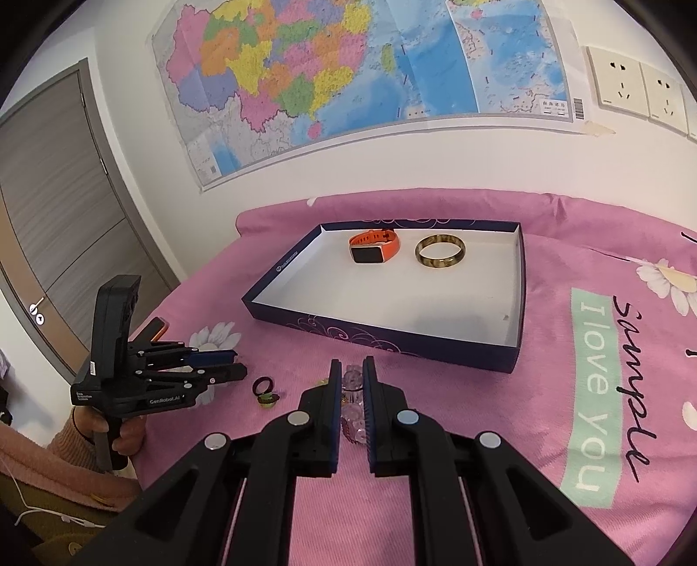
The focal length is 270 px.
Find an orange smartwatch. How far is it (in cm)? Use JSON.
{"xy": [373, 246], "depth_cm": 31.9}
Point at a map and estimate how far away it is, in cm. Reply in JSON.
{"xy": [262, 79], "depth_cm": 36.0}
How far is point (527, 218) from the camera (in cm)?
29.7
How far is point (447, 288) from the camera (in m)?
0.262
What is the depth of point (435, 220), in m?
0.317
